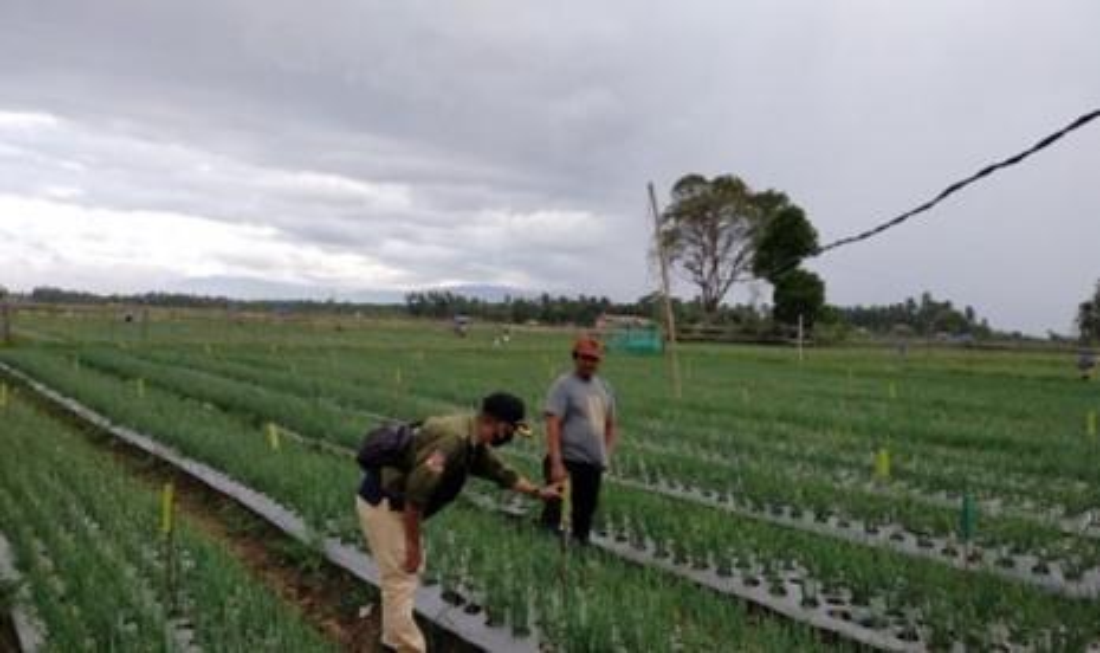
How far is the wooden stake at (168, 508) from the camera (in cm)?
599.2
